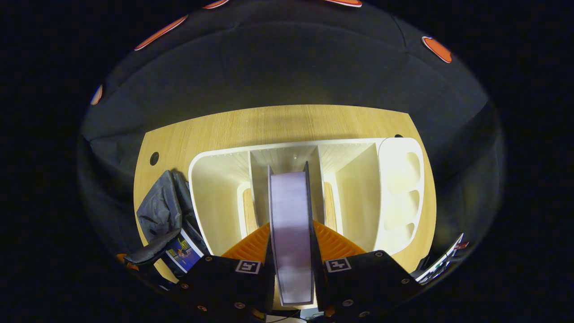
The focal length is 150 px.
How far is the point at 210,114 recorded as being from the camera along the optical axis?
15.43 inches

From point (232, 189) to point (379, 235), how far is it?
0.29m

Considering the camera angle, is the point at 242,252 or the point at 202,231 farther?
the point at 202,231

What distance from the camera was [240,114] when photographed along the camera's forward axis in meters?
0.39

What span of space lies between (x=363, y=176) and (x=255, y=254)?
188 mm

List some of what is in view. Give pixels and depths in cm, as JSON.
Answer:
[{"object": "book", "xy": [290, 233], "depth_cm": 11.1}, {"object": "white bookshelf", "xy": [215, 198], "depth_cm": 21.8}]

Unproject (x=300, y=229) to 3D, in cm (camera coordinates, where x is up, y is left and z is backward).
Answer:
(-6.3, -1.1, -11.4)

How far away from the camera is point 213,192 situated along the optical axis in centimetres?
21.6

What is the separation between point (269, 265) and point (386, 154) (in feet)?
0.64

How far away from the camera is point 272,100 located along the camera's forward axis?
35.7cm

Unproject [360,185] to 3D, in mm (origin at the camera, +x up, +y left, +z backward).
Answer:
(-36, -117, -207)

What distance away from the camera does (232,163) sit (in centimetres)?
19.5

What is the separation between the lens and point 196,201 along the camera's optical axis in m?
0.16

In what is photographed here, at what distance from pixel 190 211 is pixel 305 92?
17.58 inches

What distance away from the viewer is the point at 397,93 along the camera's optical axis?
0.886ft

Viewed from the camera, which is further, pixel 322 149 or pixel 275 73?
pixel 275 73

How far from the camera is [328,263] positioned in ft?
0.20

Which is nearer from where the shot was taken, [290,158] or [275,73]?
[290,158]
